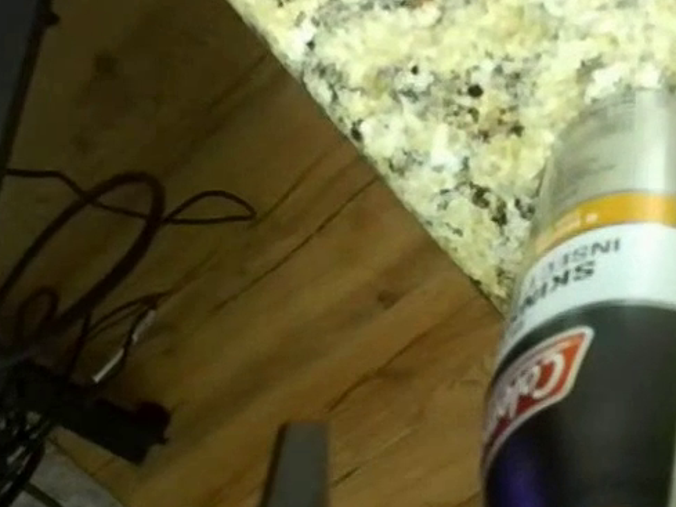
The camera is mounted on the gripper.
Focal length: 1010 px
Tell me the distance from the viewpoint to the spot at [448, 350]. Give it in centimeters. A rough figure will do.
About 135 centimeters.

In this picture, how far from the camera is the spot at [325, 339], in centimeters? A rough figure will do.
Looks like 139 centimeters.

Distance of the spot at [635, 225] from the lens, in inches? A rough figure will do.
It's roughly 7 inches from the lens.

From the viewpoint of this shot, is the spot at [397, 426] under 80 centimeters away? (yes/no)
No.

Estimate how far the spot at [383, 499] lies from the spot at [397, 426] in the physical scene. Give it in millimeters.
About 136 millimeters.

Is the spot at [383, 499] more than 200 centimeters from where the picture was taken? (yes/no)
No.

